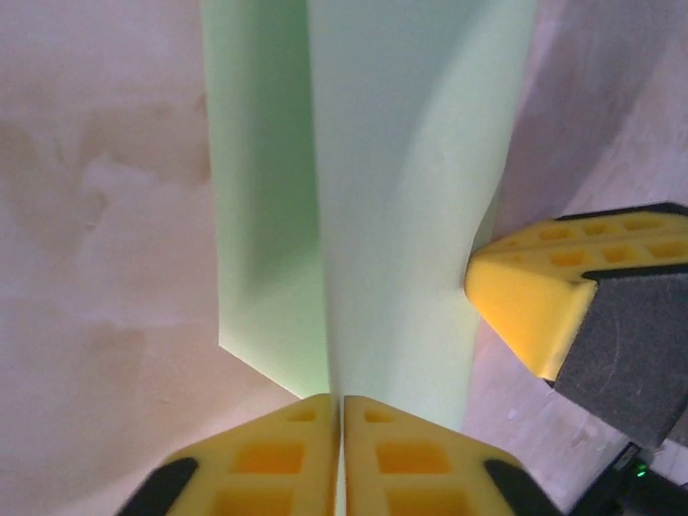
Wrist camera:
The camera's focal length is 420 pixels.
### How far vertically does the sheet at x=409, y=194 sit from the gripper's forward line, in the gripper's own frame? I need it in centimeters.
3.9 up

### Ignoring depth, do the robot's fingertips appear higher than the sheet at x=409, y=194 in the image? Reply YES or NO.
NO

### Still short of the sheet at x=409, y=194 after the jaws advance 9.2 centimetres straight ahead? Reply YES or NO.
NO

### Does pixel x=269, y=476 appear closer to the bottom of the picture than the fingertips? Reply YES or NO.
YES

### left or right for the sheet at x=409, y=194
right

